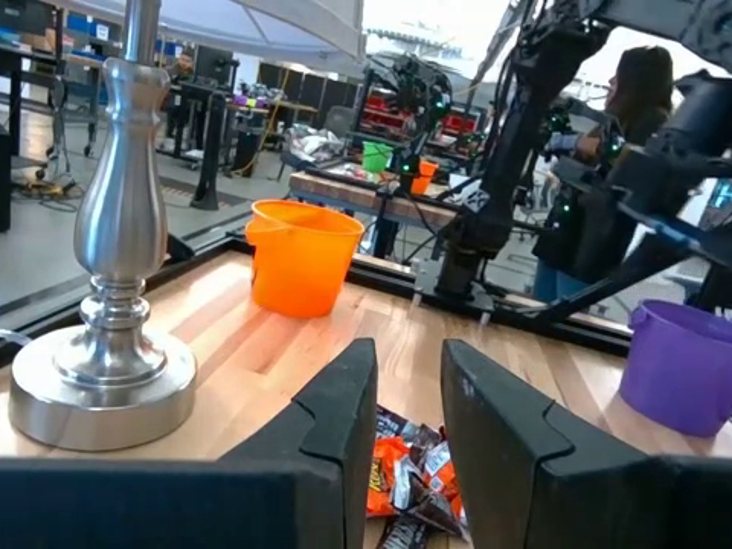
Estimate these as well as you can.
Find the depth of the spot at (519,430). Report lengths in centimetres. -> Approx. 6.6 centimetres
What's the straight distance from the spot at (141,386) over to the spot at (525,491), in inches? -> Approx. 13.9 inches
